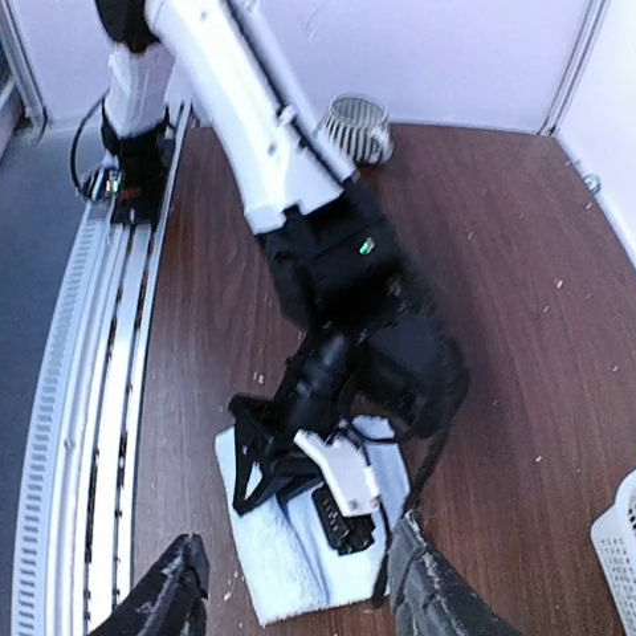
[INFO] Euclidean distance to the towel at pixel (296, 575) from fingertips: 29 centimetres
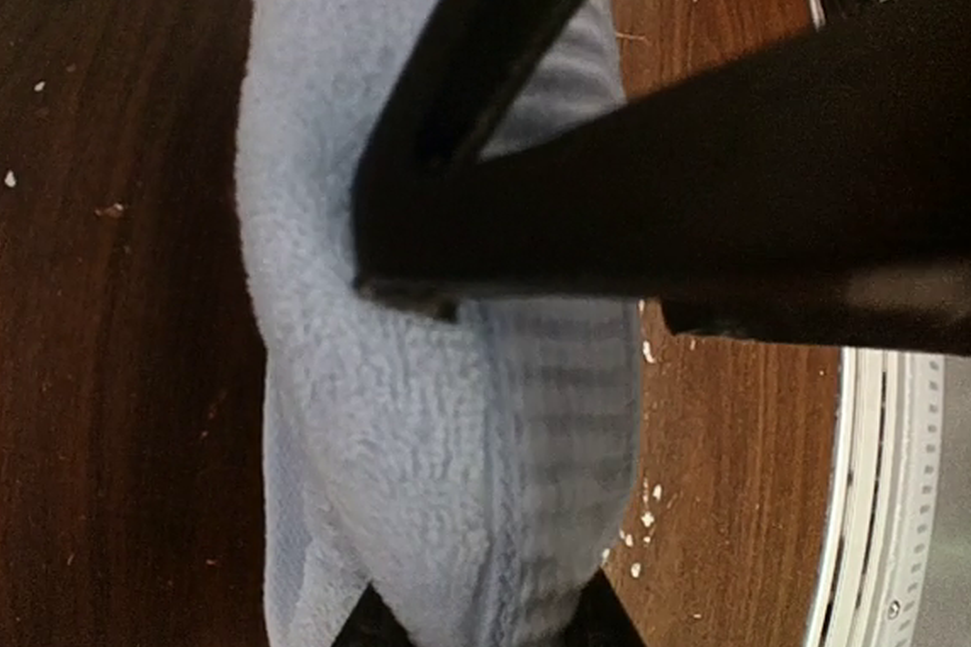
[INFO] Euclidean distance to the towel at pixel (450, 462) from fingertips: 5 centimetres
